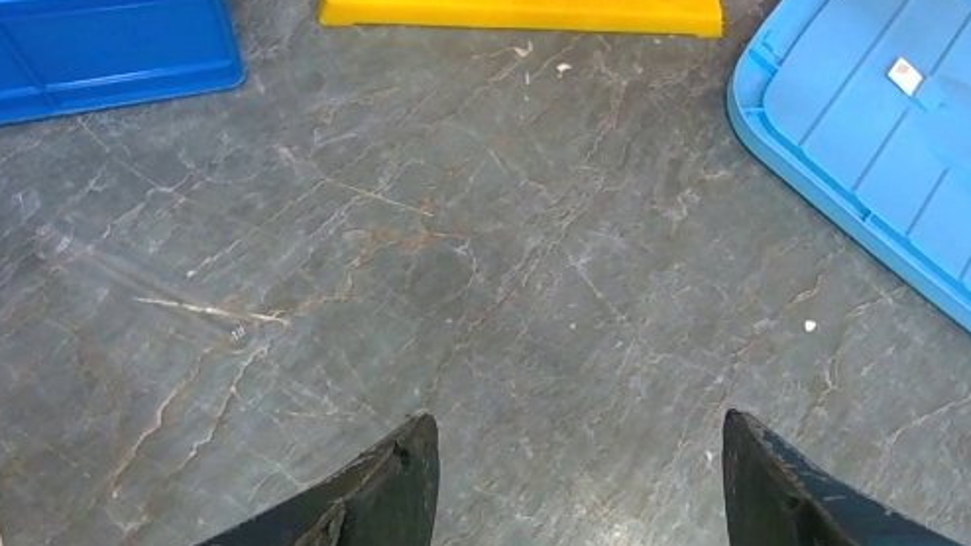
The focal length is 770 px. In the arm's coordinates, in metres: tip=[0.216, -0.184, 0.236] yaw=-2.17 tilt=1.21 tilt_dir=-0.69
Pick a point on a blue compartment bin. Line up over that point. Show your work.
Blue compartment bin: pixel (87, 0)
Spot straight below the gripper: (477, 533)
Error right in the image ≈ -0.172 m
Error up in the image ≈ 0.199 m
Image right, in the arm's axes = (cos(yaw), sin(yaw)) = (cos(-2.17), sin(-2.17)) = (-0.564, -0.826)
Image up, in the arm's axes = (-sin(yaw), cos(yaw)) = (0.826, -0.564)
Move = error right · image right + error up · image up = -0.172 · (-0.564, -0.826) + 0.199 · (0.826, -0.564) = (0.261, 0.030) m
Goal = tip + move = (0.216, -0.184) + (0.261, 0.030) = (0.477, -0.154) m
Length of the move = √(0.261² + 0.030²) = 0.263 m
Already lined up (within 0.02 m)? 0.263 ≥ 0.02, so no
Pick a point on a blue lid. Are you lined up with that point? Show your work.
Blue lid: pixel (913, 97)
Spot straight below the gripper: (477, 533)
Error right in the image ≈ 0.262 m
Error up in the image ≈ 0.271 m
Image right, in the arm's axes = (cos(yaw), sin(yaw)) = (cos(-2.17), sin(-2.17)) = (-0.564, -0.826)
Image up, in the arm's axes = (-sin(yaw), cos(yaw)) = (0.826, -0.564)
Move = error right · image right + error up · image up = 0.262 · (-0.564, -0.826) + 0.271 · (0.826, -0.564) = (0.076, -0.369) m
Goal = tip + move = (0.216, -0.184) + (0.076, -0.369) = (0.292, -0.553) m
Length of the move = √(0.076² + (-0.369)²) = 0.377 m
Lined up (within 0.02 m)? 0.377 ≥ 0.02, so no
